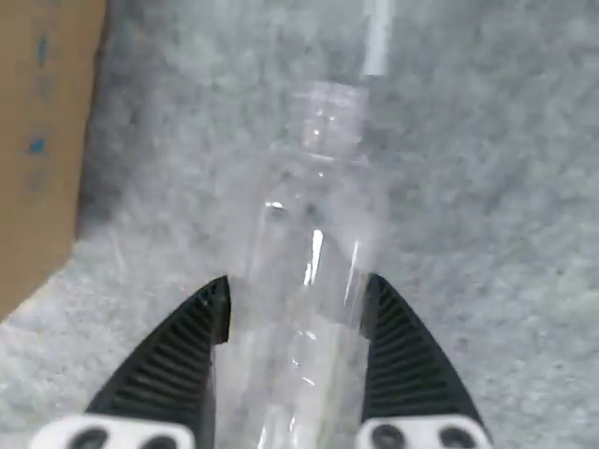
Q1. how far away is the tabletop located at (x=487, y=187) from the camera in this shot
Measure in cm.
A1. 12.9

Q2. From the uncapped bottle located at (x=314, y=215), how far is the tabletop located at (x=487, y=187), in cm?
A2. 5.3

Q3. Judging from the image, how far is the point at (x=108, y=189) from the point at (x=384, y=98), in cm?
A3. 8.9

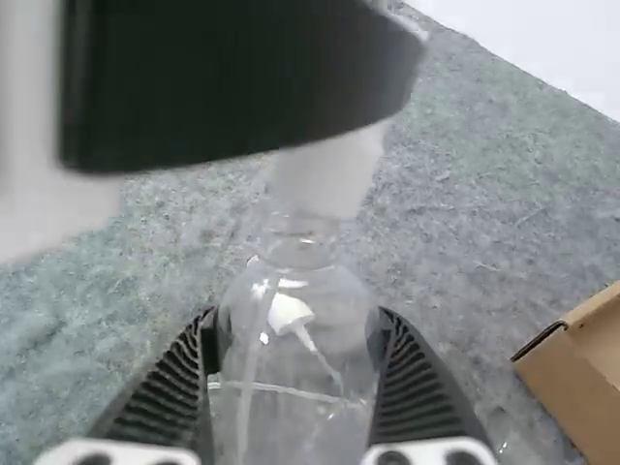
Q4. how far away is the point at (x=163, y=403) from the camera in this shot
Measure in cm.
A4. 8.8

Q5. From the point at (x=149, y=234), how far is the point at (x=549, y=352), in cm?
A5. 21.8

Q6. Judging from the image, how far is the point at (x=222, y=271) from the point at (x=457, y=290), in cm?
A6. 13.8

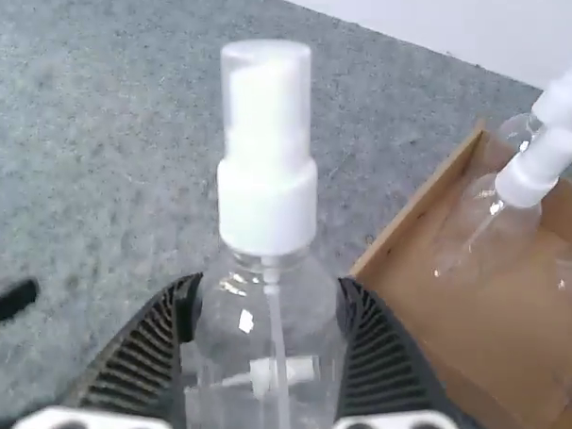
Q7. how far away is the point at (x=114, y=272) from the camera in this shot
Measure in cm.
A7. 30.5

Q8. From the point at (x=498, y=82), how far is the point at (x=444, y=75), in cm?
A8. 4.7

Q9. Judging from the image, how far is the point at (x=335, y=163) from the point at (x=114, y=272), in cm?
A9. 18.6

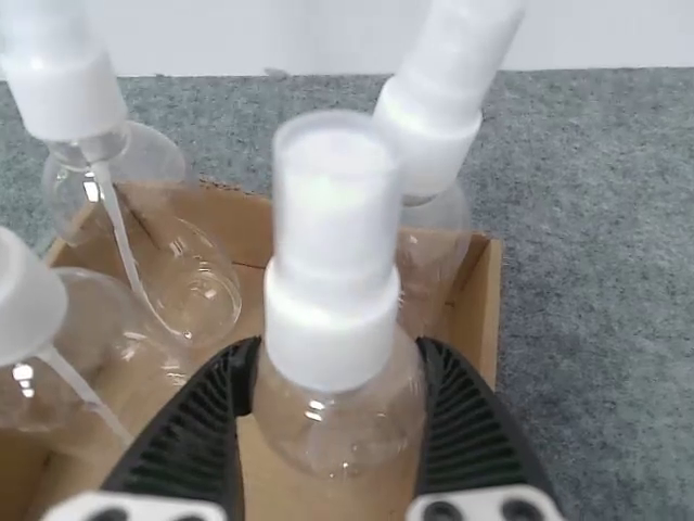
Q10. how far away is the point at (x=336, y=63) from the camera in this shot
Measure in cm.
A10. 35.0

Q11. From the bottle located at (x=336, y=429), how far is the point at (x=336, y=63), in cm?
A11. 29.6

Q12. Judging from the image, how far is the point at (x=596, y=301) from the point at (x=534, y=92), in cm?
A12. 14.8

